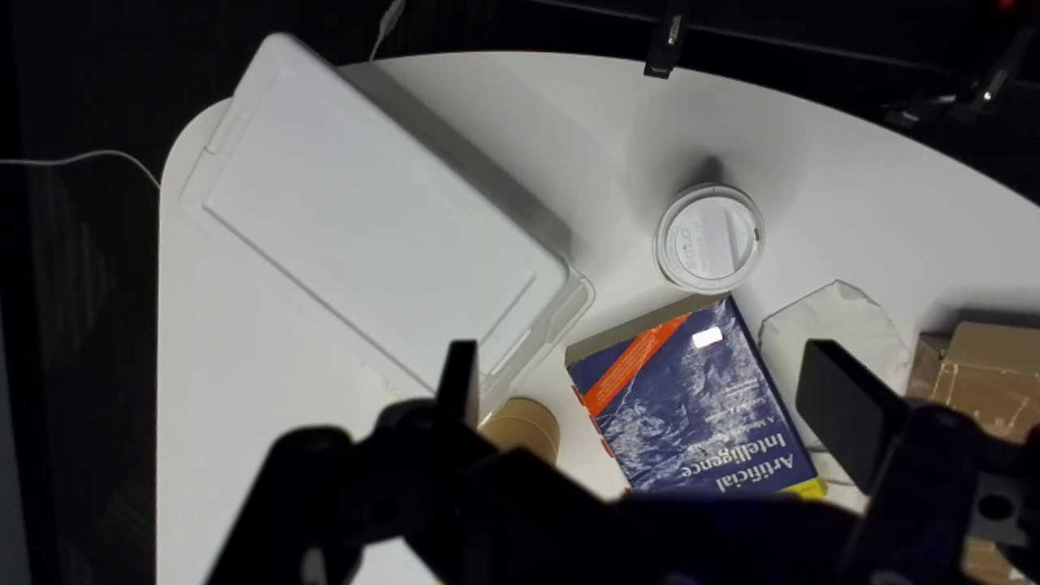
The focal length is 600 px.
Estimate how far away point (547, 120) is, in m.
0.616
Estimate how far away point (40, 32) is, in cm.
148.9
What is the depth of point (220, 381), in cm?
75.1
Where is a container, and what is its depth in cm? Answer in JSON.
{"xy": [709, 236], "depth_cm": 49.8}
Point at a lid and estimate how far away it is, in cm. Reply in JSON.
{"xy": [348, 218], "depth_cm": 53.3}
